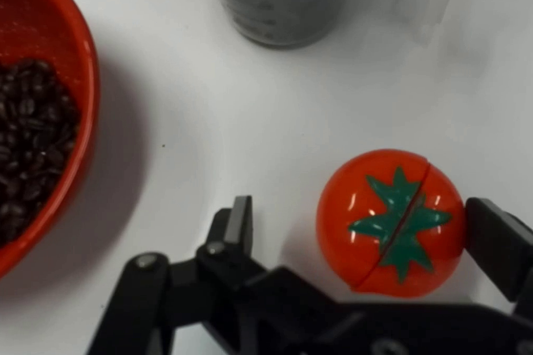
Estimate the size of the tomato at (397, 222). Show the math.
Actual size ~ 5.6 cm
Edges: (316, 213), (464, 231)
Size in the image = sqrt((464 - 316)**2 + (231 - 213)**2) = 149 px
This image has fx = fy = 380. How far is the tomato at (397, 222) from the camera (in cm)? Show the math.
Depth = focal length * actual size / size in the image = 380 * 5.6 / 149 = 14.3 cm
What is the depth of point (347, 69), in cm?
20.2
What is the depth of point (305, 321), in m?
0.08
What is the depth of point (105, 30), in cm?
21.8
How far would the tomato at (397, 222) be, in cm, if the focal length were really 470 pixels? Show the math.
Depth = focal length * actual size / size in the image = 470 * 5.6 / 149 = 17.7 cm
